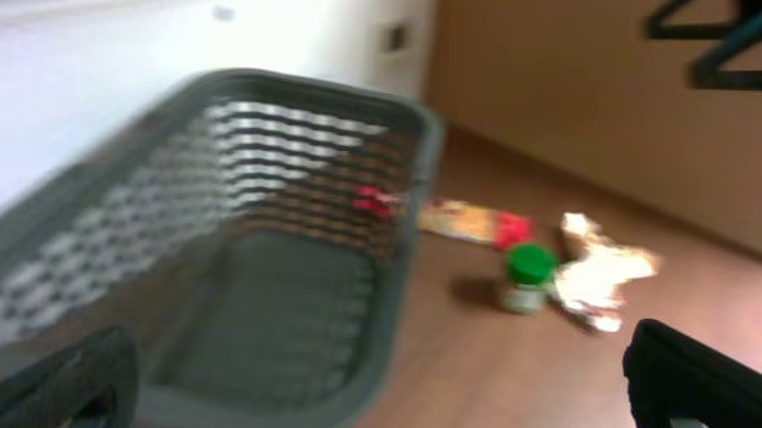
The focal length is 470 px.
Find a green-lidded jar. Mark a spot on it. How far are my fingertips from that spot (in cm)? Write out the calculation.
Where the fingertips would meet: pixel (394, 349), depth ~ 9.5 cm
Green-lidded jar: pixel (531, 260), depth ~ 65.6 cm
Forward = object depth - fingertip depth = 65.6 - 9.5 = 56.1 cm
Right of the fingertips ~ 18.6 cm
Down from the fingertips ~ 7.4 cm
Distance = sqrt(forward**2 + right**2 + down**2) = sqrt(56.1**2 + 18.6**2 + 7.4**2) = 59.6 cm
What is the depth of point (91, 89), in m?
0.508
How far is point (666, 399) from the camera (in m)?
0.082
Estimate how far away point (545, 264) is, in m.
0.653
